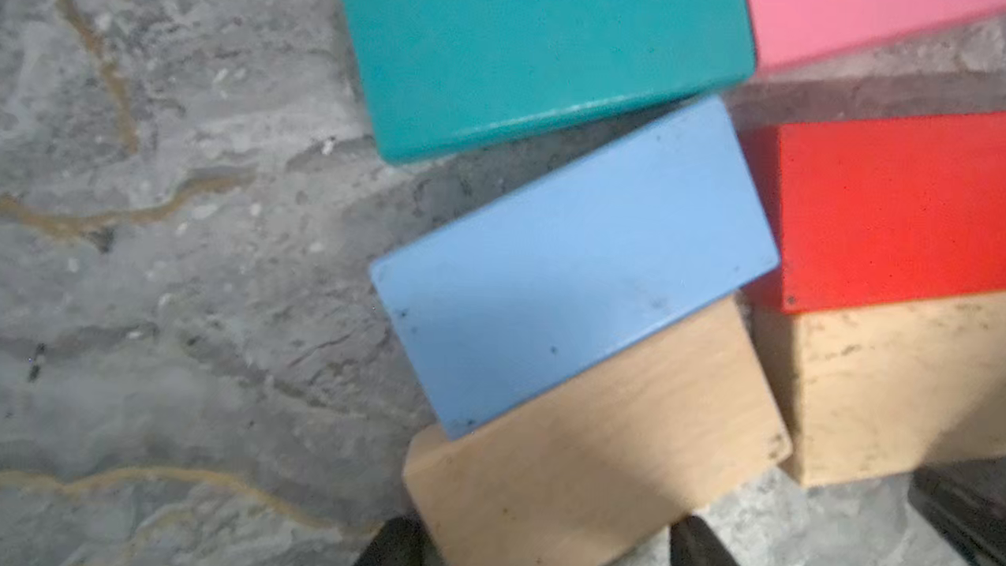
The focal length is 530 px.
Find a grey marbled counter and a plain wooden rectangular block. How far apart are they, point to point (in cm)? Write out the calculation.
Grey marbled counter: at (47, 210), depth ≈ 8.4 cm
Plain wooden rectangular block: at (593, 465), depth ≈ 8.6 cm
Difference in the image plane ≈ 9.5 cm
Depth difference = 8.6 − 8.4 = 0.2 cm
Distance = √(difference in the image plane² + depth difference²) = √(9.5² + 0.2²) = 9.5 cm
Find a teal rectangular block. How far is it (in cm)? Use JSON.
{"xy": [543, 16], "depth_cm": 7.8}
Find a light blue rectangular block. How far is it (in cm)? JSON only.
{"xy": [575, 268], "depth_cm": 8.2}
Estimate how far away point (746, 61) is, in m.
0.08
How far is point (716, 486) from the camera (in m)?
0.09
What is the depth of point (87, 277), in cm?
8.6
